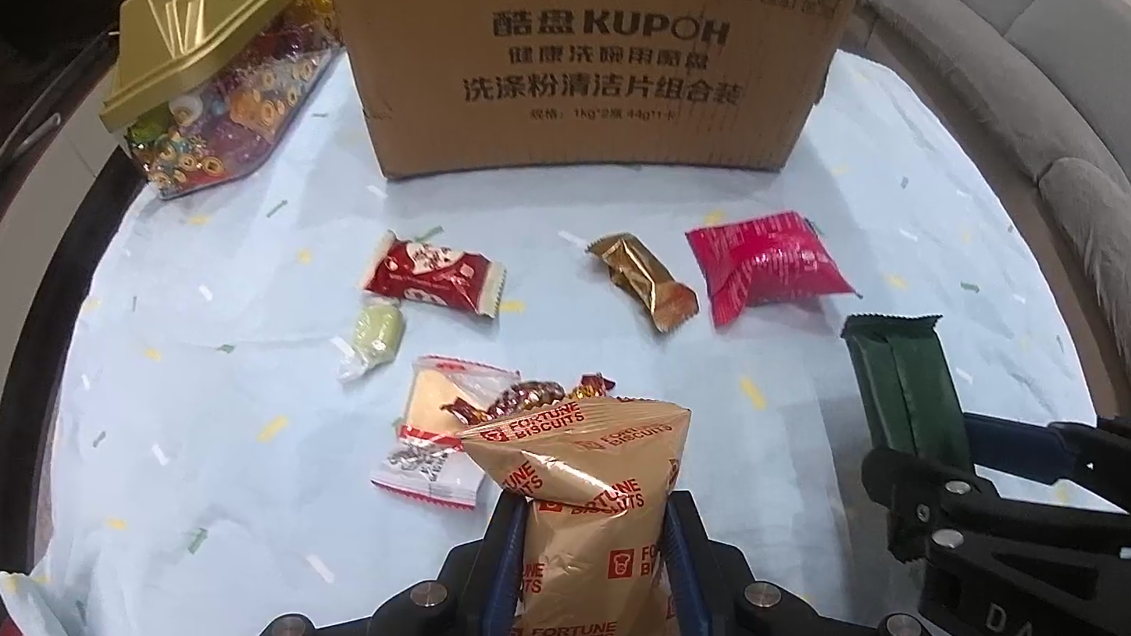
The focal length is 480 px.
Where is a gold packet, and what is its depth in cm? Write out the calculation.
Position in the image: (643, 278)
Edges: (607, 235), (686, 322)
Size in the image = sqrt((686 - 607)**2 + (322 - 235)**2) = 118 px
Actual size ~ 5.3 cm
Distance from the camera = focal length * actual size / size in the image = 480 * 5.3 / 118 = 21.6 cm
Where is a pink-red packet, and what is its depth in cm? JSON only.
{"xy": [765, 266], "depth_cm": 18.9}
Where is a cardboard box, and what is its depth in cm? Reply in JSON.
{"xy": [591, 48], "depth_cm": 17.5}
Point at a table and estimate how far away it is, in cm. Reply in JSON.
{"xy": [208, 477], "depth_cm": 16.0}
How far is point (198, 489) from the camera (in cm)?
15.8
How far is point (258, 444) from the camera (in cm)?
16.9
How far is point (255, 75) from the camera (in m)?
0.206
